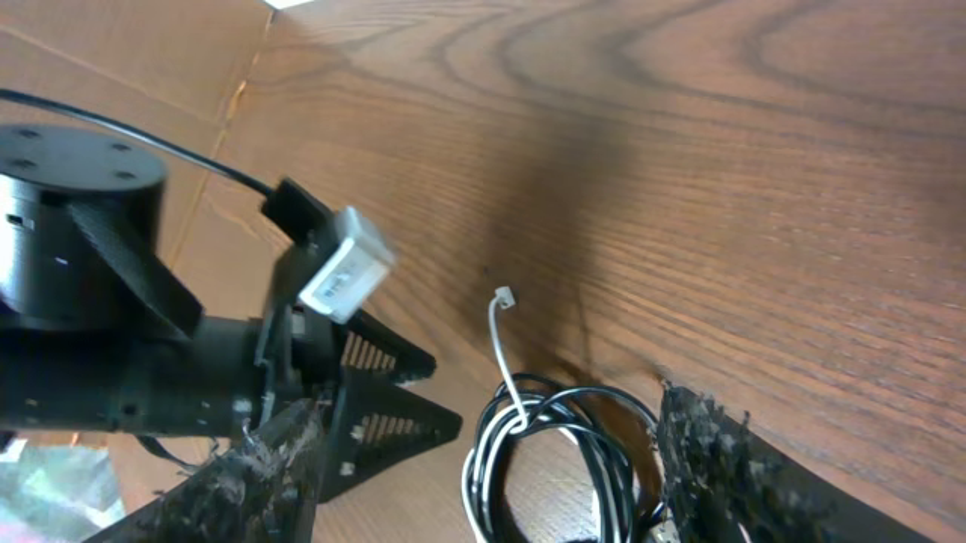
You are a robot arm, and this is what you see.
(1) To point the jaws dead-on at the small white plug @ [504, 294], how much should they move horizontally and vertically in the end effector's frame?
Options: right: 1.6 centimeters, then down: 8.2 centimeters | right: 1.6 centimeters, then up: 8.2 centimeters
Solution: right: 1.6 centimeters, then down: 8.2 centimeters
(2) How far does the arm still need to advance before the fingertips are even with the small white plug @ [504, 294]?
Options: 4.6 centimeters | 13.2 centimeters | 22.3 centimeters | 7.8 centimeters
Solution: 22.3 centimeters
